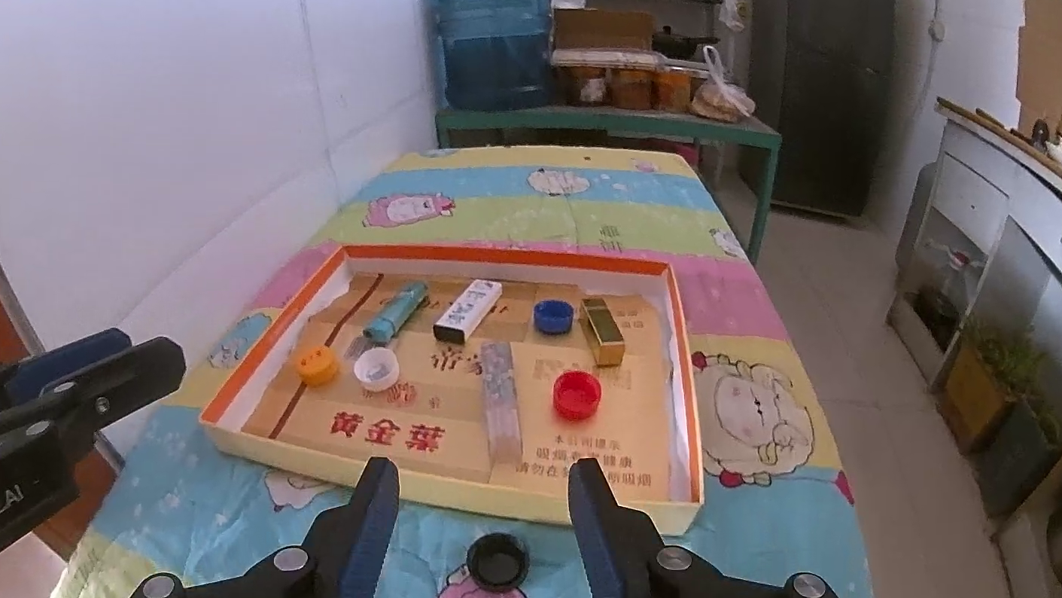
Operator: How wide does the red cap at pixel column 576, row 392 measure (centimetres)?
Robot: 3.1
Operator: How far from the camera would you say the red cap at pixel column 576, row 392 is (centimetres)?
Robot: 29.5
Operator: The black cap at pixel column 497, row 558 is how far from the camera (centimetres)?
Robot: 21.2
